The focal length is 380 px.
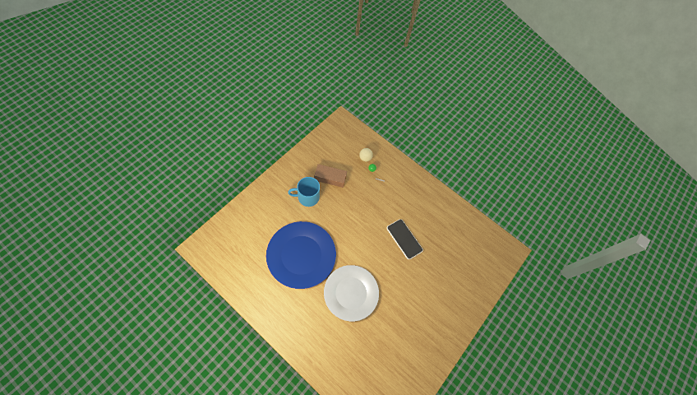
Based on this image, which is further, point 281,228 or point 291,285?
point 281,228

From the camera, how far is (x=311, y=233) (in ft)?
4.737

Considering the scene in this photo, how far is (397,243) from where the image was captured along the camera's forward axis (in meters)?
1.457

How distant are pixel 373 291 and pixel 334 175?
1.569ft

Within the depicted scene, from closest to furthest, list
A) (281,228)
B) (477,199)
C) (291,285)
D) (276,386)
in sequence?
(291,285)
(281,228)
(276,386)
(477,199)

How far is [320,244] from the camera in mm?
1430

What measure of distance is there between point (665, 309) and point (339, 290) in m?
2.026

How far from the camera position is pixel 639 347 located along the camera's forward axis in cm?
205.2

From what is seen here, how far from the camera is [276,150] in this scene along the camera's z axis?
2.387 m

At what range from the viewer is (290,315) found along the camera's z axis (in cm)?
131.9

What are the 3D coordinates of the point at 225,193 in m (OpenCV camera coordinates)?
(-0.726, -0.022, 2.232)

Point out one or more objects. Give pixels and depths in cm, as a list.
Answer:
- plate [301, 255]: 140.9 cm
- box [330, 175]: 152.0 cm
- phone [404, 239]: 146.7 cm

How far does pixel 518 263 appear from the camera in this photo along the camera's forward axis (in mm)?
1472

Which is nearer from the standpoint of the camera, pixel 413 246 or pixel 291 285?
pixel 291 285

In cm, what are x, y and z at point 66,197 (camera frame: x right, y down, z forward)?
(-159.5, 0.2, 214.0)

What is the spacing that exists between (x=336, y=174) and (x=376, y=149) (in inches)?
9.30

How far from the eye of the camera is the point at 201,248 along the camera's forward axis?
1.394 metres

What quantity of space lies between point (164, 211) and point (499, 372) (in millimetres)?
2007
